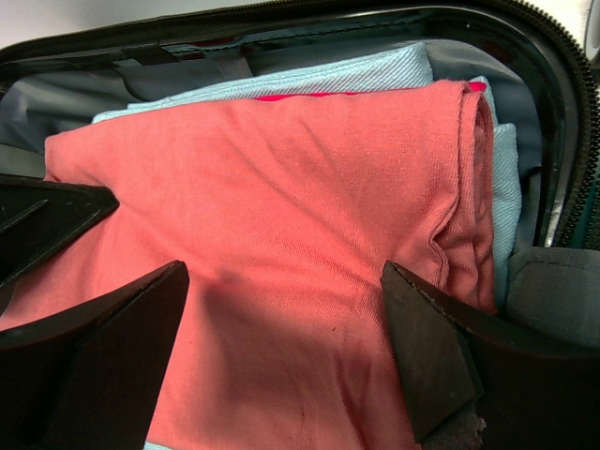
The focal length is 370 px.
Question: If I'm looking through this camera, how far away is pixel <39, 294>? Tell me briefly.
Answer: Pixel <39, 294> has a depth from the camera of 19.8 cm.

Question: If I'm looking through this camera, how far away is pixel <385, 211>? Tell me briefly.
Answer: Pixel <385, 211> has a depth from the camera of 13.0 cm.

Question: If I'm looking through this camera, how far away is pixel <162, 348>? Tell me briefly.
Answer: Pixel <162, 348> has a depth from the camera of 12.5 cm.

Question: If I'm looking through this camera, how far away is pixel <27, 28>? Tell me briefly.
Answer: Pixel <27, 28> has a depth from the camera of 35.9 cm.

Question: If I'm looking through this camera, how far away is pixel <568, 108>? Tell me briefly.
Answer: Pixel <568, 108> has a depth from the camera of 10.6 cm.

